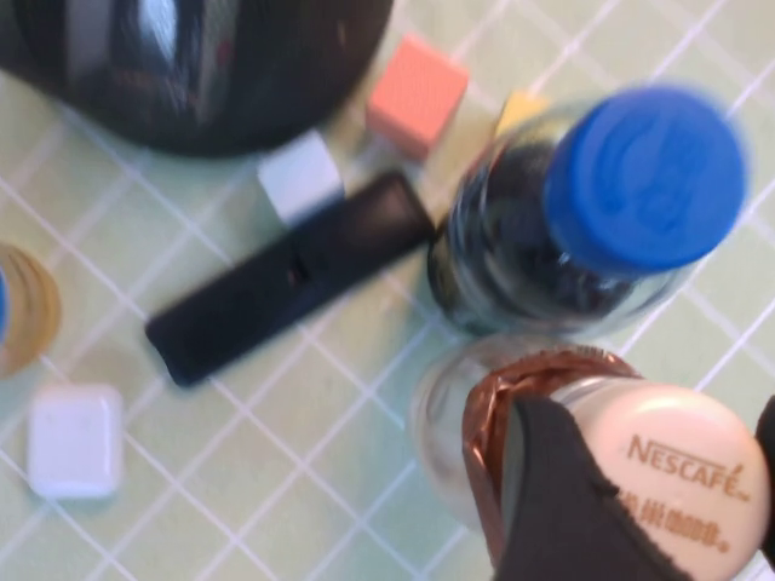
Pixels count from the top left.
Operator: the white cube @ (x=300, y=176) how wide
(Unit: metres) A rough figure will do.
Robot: ~0.03m
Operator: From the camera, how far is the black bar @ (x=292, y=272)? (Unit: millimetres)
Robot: ~348mm
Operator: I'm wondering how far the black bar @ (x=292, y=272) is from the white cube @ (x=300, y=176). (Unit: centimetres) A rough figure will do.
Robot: ~5cm
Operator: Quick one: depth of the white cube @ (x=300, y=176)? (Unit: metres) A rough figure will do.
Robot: ~0.33m
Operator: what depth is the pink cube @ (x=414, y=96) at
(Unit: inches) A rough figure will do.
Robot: ~13in
